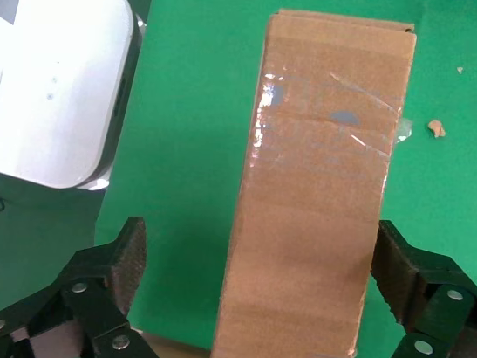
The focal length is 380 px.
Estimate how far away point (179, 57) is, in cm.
40.0
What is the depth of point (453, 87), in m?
0.355
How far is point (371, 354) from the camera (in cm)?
36.7
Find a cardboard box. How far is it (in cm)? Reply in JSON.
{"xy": [337, 58], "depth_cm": 11.7}
